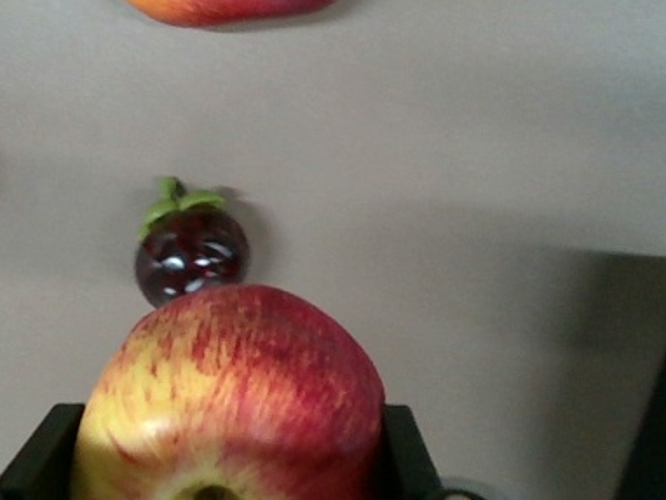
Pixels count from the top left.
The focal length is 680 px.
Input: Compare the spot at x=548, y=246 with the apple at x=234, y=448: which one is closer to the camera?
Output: The apple at x=234, y=448.
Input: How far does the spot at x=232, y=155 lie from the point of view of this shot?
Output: 14 inches.
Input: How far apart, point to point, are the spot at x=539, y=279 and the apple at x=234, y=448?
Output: 11 inches.
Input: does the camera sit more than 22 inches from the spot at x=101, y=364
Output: No.
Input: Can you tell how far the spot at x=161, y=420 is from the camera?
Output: 5 inches.
